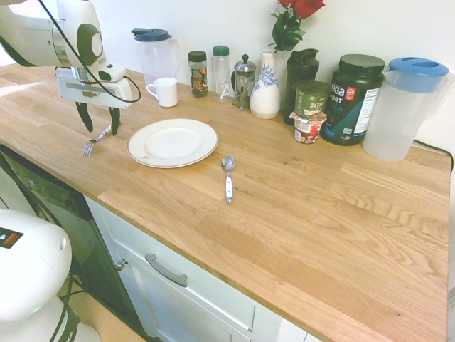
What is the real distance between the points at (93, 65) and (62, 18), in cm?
11.9
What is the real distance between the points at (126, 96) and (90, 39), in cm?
17.7
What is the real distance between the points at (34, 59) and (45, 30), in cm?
6.7
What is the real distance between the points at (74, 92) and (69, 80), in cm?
3.1
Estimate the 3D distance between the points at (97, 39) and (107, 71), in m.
0.09
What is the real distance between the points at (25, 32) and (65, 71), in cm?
19.1
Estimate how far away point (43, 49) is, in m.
0.58
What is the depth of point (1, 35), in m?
0.53
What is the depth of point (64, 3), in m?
0.61
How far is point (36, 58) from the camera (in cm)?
58.8
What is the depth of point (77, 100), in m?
0.78
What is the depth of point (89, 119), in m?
0.84
